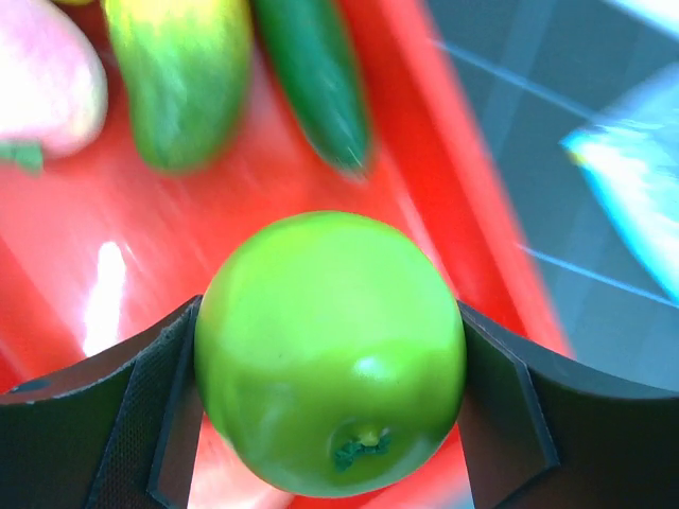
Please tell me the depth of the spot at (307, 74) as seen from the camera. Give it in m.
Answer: 0.213m
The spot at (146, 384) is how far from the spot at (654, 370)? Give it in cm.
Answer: 41.3cm
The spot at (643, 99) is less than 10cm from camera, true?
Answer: no
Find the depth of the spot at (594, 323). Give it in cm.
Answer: 33.3cm
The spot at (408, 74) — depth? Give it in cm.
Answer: 20.2cm
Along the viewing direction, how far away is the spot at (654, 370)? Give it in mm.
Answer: 352mm
